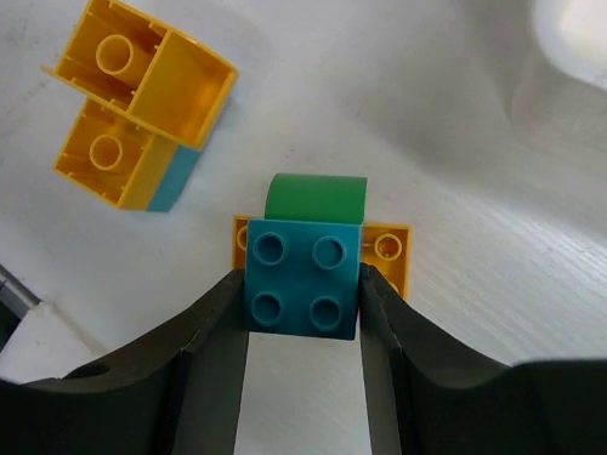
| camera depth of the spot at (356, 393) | 20 cm |
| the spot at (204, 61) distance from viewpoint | 16 cm |
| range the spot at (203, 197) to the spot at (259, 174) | 3 cm |
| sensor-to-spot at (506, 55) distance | 18 cm |
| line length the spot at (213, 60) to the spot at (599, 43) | 14 cm |
